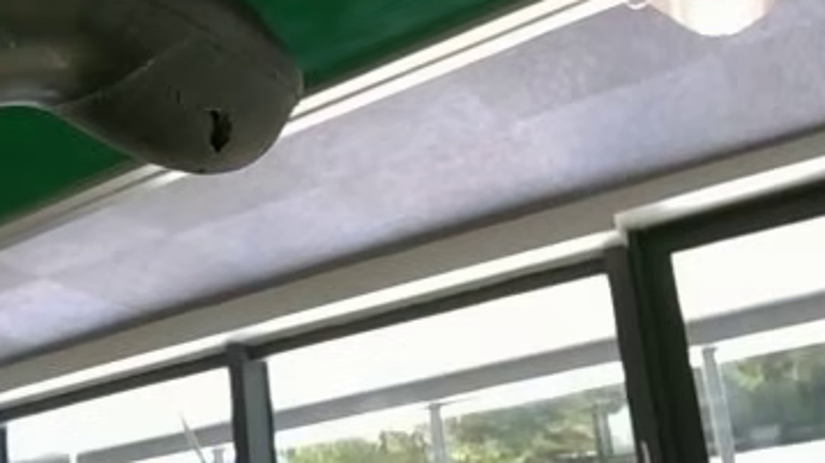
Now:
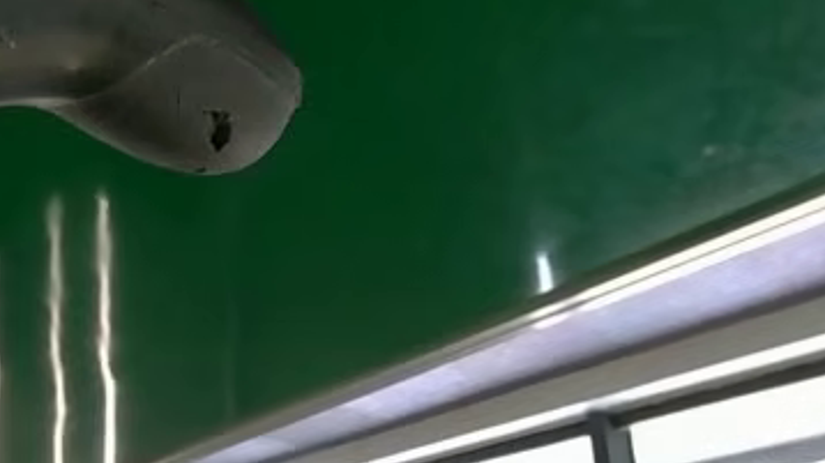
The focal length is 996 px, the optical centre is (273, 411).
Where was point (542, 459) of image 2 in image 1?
[190, 392]
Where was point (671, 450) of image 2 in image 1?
[301, 382]
